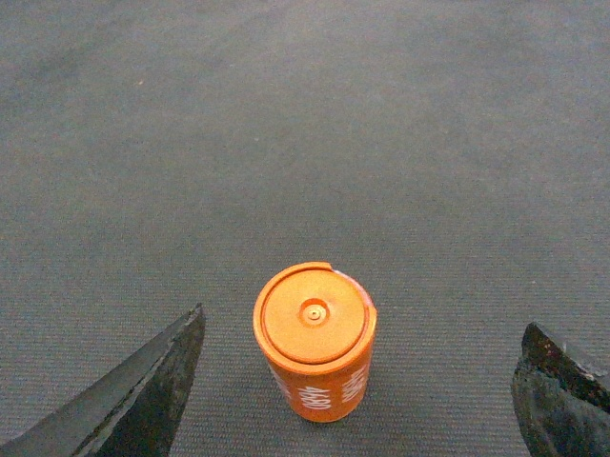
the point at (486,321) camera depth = 22.2 cm
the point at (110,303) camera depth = 24.6 cm
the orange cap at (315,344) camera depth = 13.6 cm
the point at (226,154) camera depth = 34.0 cm
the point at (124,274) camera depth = 25.9 cm
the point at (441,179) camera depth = 30.3 cm
